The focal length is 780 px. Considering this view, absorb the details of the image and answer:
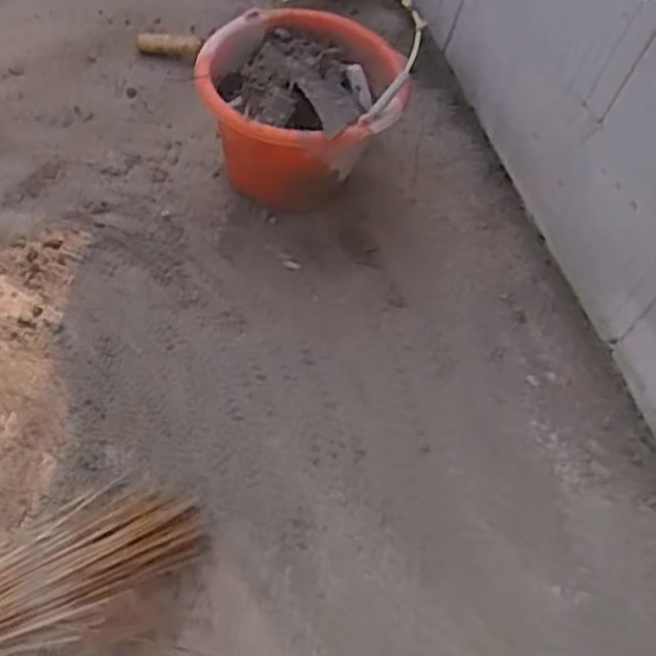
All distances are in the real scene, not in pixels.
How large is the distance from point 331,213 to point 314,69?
0.697 feet

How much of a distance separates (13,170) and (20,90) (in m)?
0.177

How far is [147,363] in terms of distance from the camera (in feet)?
3.334

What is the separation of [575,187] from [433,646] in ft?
1.991

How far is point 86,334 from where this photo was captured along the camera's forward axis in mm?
1032

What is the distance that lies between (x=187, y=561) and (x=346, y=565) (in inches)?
7.20

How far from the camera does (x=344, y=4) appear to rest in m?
1.416

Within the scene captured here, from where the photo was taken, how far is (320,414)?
1012 millimetres

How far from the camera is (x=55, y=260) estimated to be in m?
1.062

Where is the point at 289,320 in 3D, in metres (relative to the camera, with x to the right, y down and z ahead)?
(-0.055, -0.012, 1.079)

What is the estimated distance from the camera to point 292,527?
0.931 metres

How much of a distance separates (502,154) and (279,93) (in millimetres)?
377

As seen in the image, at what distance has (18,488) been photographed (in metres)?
0.906

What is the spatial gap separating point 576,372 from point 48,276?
0.723 meters

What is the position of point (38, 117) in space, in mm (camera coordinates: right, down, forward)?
(-473, -345, 1214)

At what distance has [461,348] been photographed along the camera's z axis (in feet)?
3.571

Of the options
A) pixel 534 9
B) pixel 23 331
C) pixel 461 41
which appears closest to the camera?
pixel 23 331

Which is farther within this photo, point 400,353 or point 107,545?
point 400,353

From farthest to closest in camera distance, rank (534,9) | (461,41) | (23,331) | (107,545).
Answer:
(461,41)
(534,9)
(23,331)
(107,545)

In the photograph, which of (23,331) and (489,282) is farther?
(489,282)

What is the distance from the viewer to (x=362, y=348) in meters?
1.065

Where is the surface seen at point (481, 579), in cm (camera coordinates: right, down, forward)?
(16.8, 28.1, 93.9)

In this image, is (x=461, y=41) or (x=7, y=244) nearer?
(x=7, y=244)
